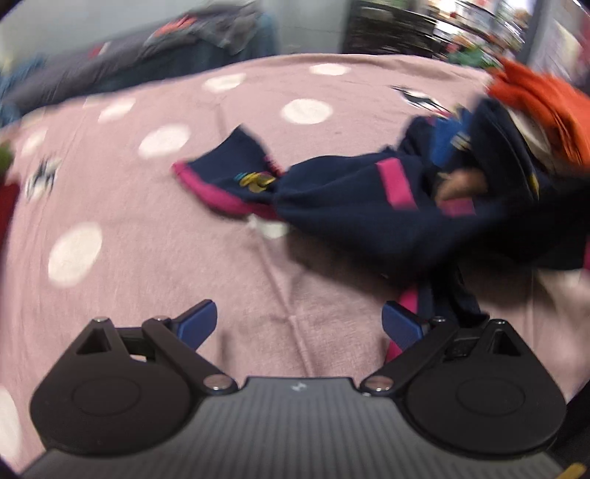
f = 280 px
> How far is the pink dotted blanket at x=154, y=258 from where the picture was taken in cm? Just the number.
20.2
